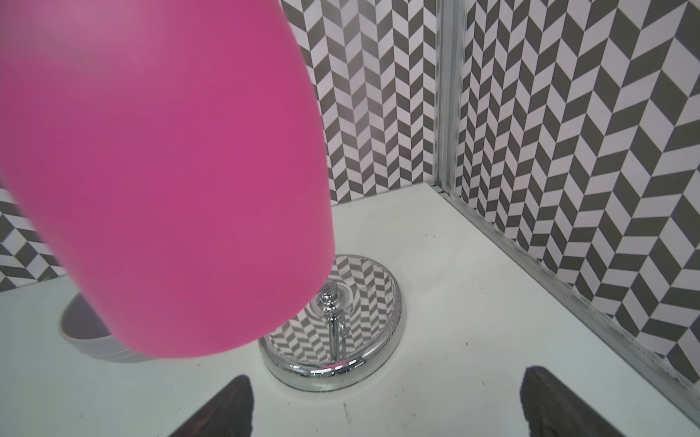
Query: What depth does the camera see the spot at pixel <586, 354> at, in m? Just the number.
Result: 0.241
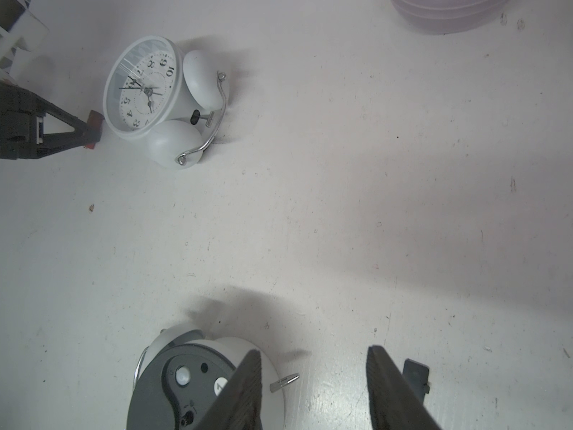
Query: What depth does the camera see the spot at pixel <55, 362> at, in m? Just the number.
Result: 0.298
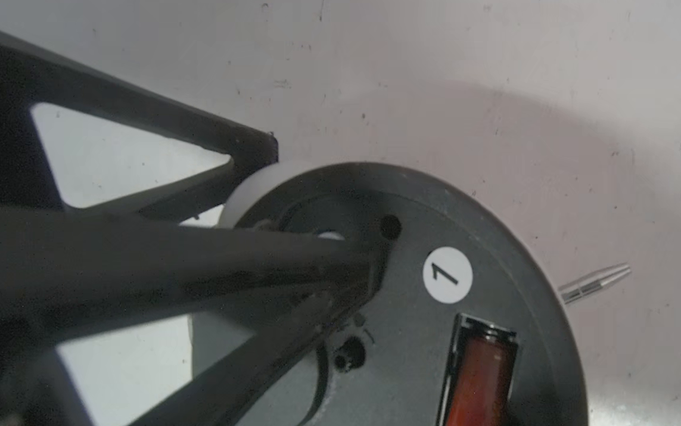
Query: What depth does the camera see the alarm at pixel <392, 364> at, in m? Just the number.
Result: 0.100
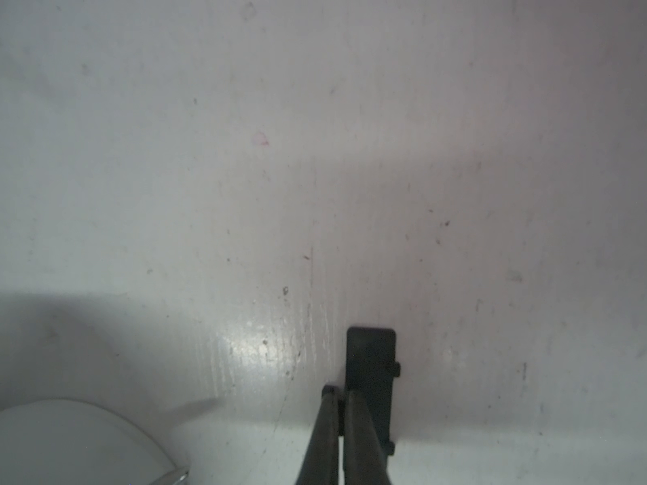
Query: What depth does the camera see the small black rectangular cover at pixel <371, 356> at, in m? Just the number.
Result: 0.091
